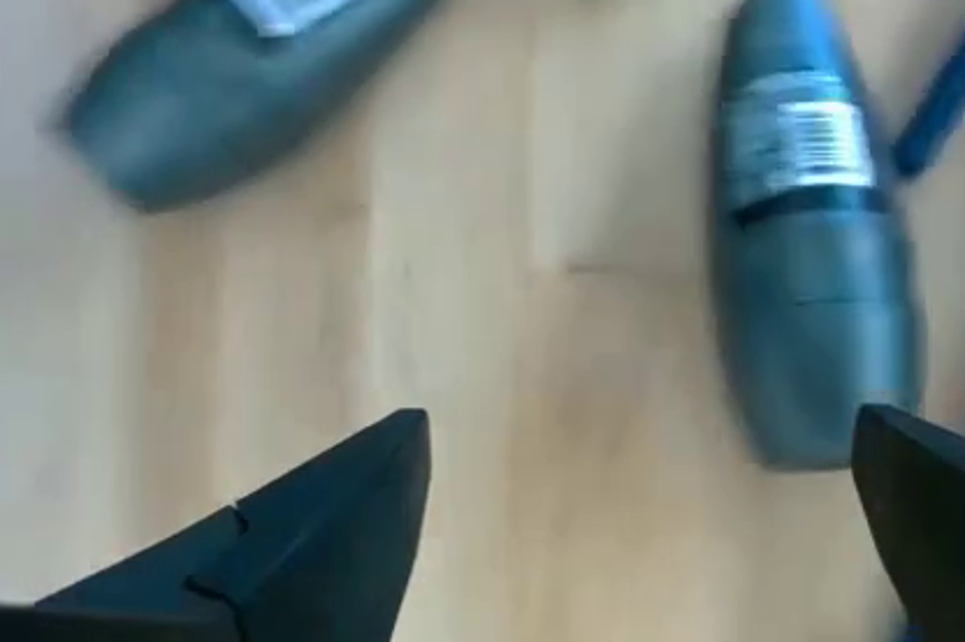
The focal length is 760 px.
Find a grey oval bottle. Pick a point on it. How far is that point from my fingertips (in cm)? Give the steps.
Where the fingertips would meet: pixel (661, 451), depth ≈ 10.9 cm
Grey oval bottle: pixel (813, 221), depth ≈ 15.4 cm
Ahead = object depth − fingertip depth = 15.4 − 10.9 = 4.5 cm
Right of the fingertips ≈ 3.5 cm
Down from the fingertips ≈ -3.9 cm
Distance = √(ahead² + right² + down²) = √(4.5² + 3.5² + (-3.9)²) = 6.9 cm
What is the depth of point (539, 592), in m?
0.197
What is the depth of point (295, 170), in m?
0.214
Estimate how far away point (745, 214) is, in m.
0.159
